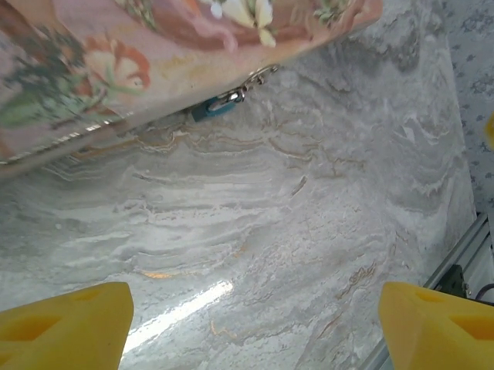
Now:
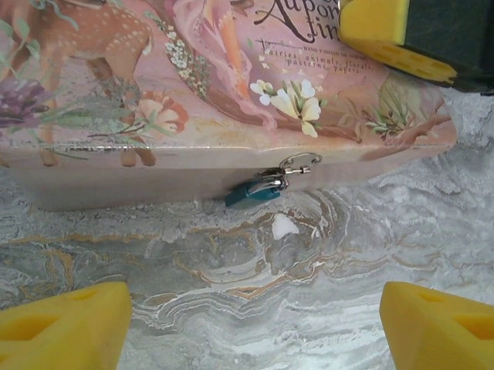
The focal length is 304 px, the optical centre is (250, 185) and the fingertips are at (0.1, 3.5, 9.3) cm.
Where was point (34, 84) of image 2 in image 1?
out of view
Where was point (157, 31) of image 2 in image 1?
out of view
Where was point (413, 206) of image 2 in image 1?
[300, 94]
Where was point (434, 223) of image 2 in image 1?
[318, 116]
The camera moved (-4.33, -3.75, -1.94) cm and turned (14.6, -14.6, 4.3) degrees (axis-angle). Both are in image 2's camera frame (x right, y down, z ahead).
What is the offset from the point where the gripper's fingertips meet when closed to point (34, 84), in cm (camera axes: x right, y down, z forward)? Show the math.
In image 1: out of view, so can't triangulate
Estimated depth ≈ 9.7 cm
Right of the camera ≈ -7.0 cm
Down from the camera ≈ -3.3 cm
Offset = (right, down, depth) - fingertips = (-7.0, -3.3, 9.7) - (0.1, 3.5, 9.3) = (-7.1, -6.8, 0.4) cm
Between the fingers? no
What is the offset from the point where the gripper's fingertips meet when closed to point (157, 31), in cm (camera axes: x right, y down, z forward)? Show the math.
In image 1: out of view, so can't triangulate
Estimated depth ≈ 12.1 cm
Right of the camera = (x - centre x) · depth / focal length = (157 - 250) · 12.1 / 304 = -3.7 cm
Down from the camera = (y - centre y) · depth / focal length = (31 - 185) · 12.1 / 304 = -6.1 cm
Offset = (right, down, depth) - fingertips = (-3.7, -6.1, 12.1) - (0.1, 3.5, 9.3) = (-3.8, -9.6, 2.8) cm
Between the fingers? no
